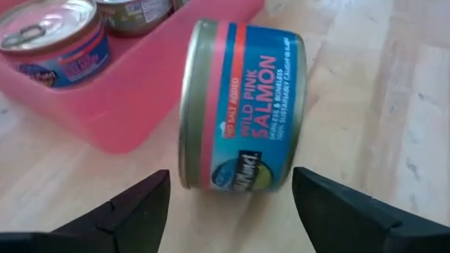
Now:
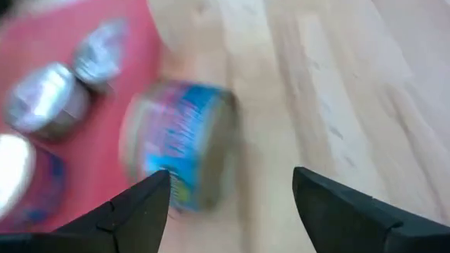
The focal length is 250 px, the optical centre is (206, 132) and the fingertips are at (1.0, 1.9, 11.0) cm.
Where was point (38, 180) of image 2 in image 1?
[81, 42]
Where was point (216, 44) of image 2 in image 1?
[319, 30]
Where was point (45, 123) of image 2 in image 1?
[117, 1]
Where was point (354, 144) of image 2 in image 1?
[429, 192]
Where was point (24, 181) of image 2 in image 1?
[69, 35]
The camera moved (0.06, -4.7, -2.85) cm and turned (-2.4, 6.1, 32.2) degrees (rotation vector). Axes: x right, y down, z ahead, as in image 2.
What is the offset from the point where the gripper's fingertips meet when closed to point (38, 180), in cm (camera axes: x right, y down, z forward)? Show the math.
Same point in image 1: (81, 42)
Lens distortion: small
With the camera's turn undone = (81, 42) rotated by (2.4, -6.1, -32.2) degrees = (10, 119)
Shift in y = 119 - 180 = -61 px
Pixels from centre = 119 - 132 = -13 px
Depth = (focal length * move down - pixels from centre * move ahead) / shift = (250 * (-4.7) - (-13) * (-2.85)) / (-61) = (-1175 - 37.05) / (-61) = -1212.05 / (-61) = 19.9 cm
Right of the camera ≈ -13.5 cm
Down from the camera ≈ 3.9 cm
From the fingertips = (right, down, depth) - fingertips = (-13.5, 3.9, 19.9) - (1.0, 1.9, 11.0) = (-14.5, 2.0, 8.9) cm
Is that point where the fingertips would close? no
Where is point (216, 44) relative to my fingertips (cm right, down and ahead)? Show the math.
Same point in image 1: (319, 30)
Lens distortion: small
With the camera's turn undone = (319, 30) rotated by (2.4, -6.1, -32.2) degrees = (219, -16)
Shift in y = -16 - 44 = -60 px
Pixels from centre = -16 - 132 = -148 px
Depth = (focal length * move down - pixels from centre * move ahead) / shift = (250 * (-4.7) - (-148) * (-2.85)) / (-60) = (-1175 - 421.8) / (-60) = -1596.8 / (-60) = 26.6 cm
Right of the camera = (x - centre x) * depth / focal length = (216 - 206) * 26.6 / 250 = 1.1 cm
Down from the camera = (y - centre y) * depth / focal length = (44 - 132) * 26.6 / 250 = -9.4 cm
From the fingertips = (right, down, depth) - fingertips = (1.1, -9.4, 26.6) - (1.0, 1.9, 11.0) = (0.1, -11.3, 15.6) cm
Is that point where the fingertips would close? no
